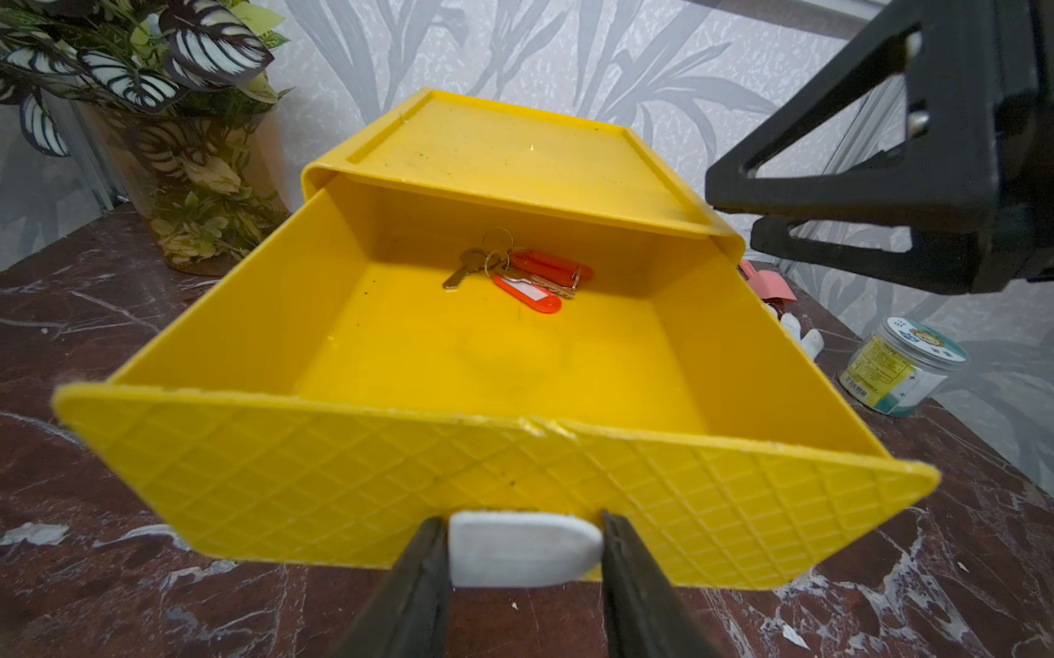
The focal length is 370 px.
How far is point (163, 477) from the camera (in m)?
0.083
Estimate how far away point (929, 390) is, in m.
0.424
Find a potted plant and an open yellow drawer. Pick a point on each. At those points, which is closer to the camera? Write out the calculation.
Potted plant: at (144, 86), depth ≈ 28.9 cm
Open yellow drawer: at (399, 456), depth ≈ 7.9 cm
Compare the depths: 7.9 < 28.9
Closer to the camera: open yellow drawer
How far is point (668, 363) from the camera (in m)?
0.191
